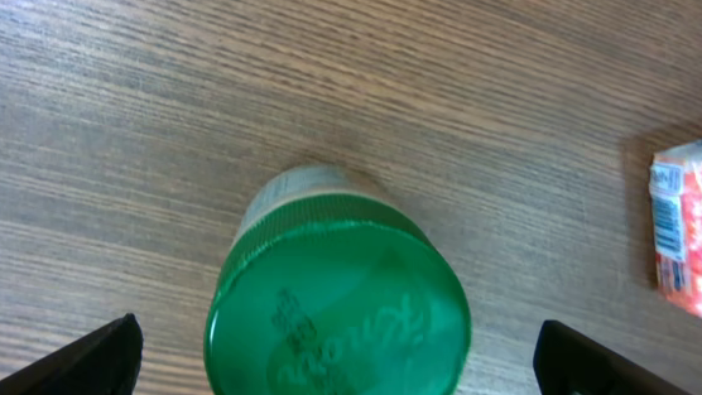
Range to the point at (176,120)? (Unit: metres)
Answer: About 0.161 m from the camera.
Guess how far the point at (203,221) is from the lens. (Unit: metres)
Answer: 0.172 m, roughly.
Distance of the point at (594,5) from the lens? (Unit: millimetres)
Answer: Estimated at 174 mm.
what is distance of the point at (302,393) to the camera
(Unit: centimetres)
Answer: About 9.3 cm.
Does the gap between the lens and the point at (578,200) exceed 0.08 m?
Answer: yes
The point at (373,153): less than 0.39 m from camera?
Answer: yes
